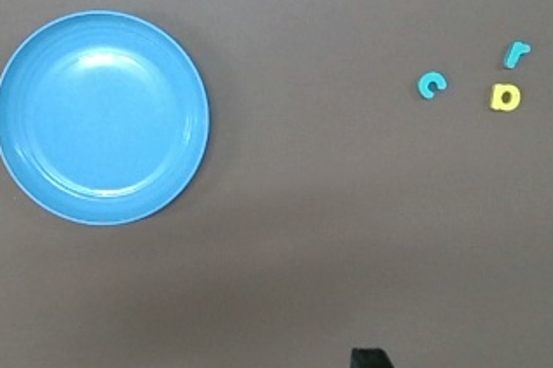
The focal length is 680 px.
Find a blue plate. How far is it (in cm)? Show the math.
Pixel: (103, 109)
Opposite edges: (102, 13), (102, 224)
Span in pixels = 224 - 13 = 211 px
Physical span ≈ 19.7 cm
Distance from the camera = focal length · physical span / span in pixels = 680 · 19.7 / 211 = 63.5 cm
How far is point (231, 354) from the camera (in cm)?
66.6
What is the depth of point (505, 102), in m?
0.630
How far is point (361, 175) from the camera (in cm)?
64.4
